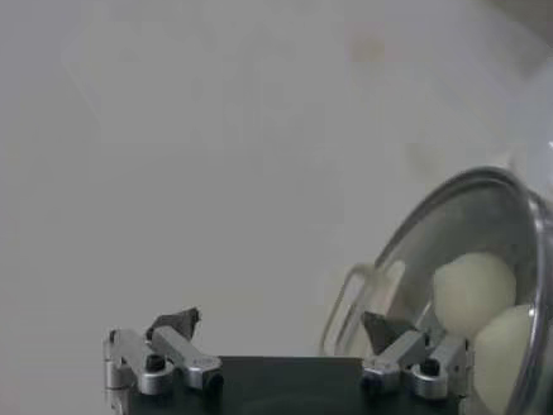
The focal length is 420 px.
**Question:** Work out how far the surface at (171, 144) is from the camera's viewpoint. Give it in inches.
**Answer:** The distance between the lens and the surface at (171, 144) is 27.6in.

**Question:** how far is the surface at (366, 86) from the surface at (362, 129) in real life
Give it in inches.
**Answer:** The segment joining the surface at (362, 129) and the surface at (366, 86) has a length of 3.4in.

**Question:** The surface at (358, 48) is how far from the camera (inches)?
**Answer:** The estimated depth of the surface at (358, 48) from the camera is 31.3in.

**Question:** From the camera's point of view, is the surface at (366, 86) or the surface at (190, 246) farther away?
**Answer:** Looking at the surface at (190, 246) and the surface at (366, 86), the one further back is the surface at (366, 86).

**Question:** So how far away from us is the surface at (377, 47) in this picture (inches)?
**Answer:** From the viewpoint of this photo, the surface at (377, 47) is 31.5in away.

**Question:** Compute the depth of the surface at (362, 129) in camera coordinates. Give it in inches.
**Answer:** The image puts the surface at (362, 129) at a depth of 29.9in.

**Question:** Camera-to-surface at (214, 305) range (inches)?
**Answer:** The depth of the surface at (214, 305) is 25.9in.

